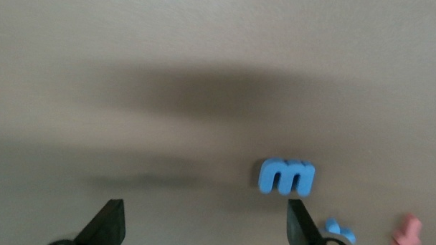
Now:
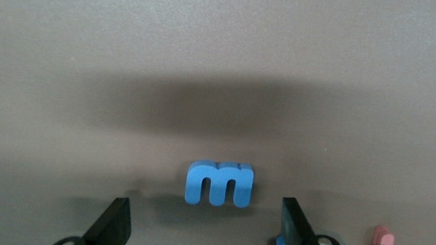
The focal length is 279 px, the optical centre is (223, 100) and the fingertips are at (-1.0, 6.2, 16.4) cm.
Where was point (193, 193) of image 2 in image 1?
[267, 184]
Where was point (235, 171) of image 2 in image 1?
[301, 167]
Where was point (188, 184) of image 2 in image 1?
[264, 177]
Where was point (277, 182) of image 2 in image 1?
[331, 176]
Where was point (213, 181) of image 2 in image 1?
[283, 175]
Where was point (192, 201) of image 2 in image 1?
[265, 191]
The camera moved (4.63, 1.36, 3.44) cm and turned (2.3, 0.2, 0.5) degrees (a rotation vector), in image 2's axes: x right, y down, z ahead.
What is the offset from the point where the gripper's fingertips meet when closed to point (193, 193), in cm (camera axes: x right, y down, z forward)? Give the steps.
Same point in image 1: (267, 184)
Lens distortion: small
Without the rotation = (267, 184) rotated by (-2.3, -0.2, -0.5) degrees = (267, 196)
Parallax in x = 267 - 193 = 74 px
Pixels from centre = 267 - 223 = 44 px
Depth = (focal length × move right - pixels from centre × move ahead) / parallax = (279 × 4.63 - 44 × 3.44) / 74 = (1291.77 - 151.36) / 74 = 1140.41 / 74 = 15.4 cm
Right of the camera = (x - centre x) × depth / focal length = (193 - 223) × 15.4 / 279 = -1.7 cm
Down from the camera = (y - centre y) × depth / focal length = (193 - 100) × 15.4 / 279 = 5.1 cm
From the fingertips = (right, down, depth) - fingertips = (-1.7, 5.1, 15.4) - (-1.0, 6.2, 16.4) = (-0.7, -1.1, -1.0) cm
Would closing now pinch that exact spot? maybe
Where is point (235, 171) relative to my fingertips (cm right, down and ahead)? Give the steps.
Same point in image 1: (301, 167)
Lens distortion: small
Without the rotation = (301, 167) rotated by (-2.3, -0.2, -0.5) degrees = (301, 178)
Parallax in x = 301 - 235 = 66 px
Pixels from centre = 301 - 223 = 78 px
Depth = (focal length × move right - pixels from centre × move ahead) / parallax = (279 × 4.63 - 78 × 3.44) / 66 = (1291.77 - 268.32) / 66 = 1023.45 / 66 = 15.5 cm
Right of the camera = (x - centre x) × depth / focal length = (235 - 223) × 15.5 / 279 = 0.7 cm
Down from the camera = (y - centre y) × depth / focal length = (171 - 100) × 15.5 / 279 = 3.9 cm
From the fingertips = (right, down, depth) - fingertips = (0.7, 3.9, 15.5) - (-1.0, 6.2, 16.4) = (1.7, -2.3, -0.9) cm
Would closing now pinch that exact spot? no
